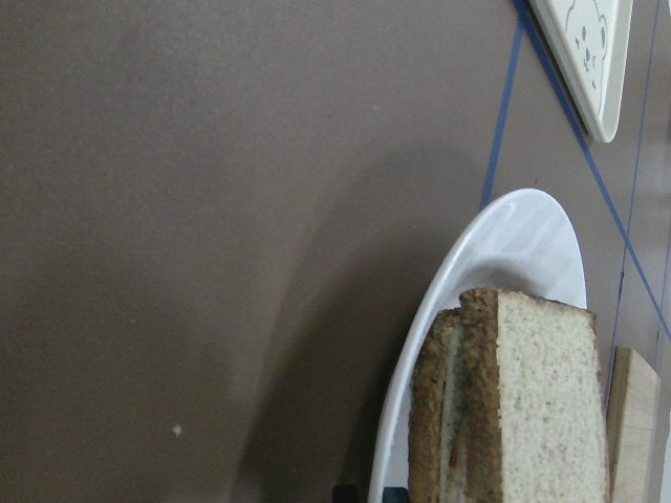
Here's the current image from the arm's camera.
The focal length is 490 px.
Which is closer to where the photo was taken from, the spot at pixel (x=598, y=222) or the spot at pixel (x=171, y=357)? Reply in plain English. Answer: The spot at pixel (x=171, y=357) is closest.
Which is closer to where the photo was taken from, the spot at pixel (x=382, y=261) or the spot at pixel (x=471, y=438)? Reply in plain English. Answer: The spot at pixel (x=471, y=438) is closest.
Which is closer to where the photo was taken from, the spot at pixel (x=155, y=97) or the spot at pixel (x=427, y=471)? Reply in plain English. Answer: The spot at pixel (x=155, y=97) is closest.
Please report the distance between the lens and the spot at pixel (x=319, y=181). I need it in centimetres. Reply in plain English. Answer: It's about 15.5 cm away.
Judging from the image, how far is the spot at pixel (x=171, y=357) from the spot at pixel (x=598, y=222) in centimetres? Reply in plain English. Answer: The distance is about 44.5 cm.
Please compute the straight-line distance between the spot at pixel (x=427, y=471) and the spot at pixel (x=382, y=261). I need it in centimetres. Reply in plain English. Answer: Roughly 7.3 cm in a straight line.
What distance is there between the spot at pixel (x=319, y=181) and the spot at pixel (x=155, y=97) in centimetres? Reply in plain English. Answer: Just about 5.8 cm.
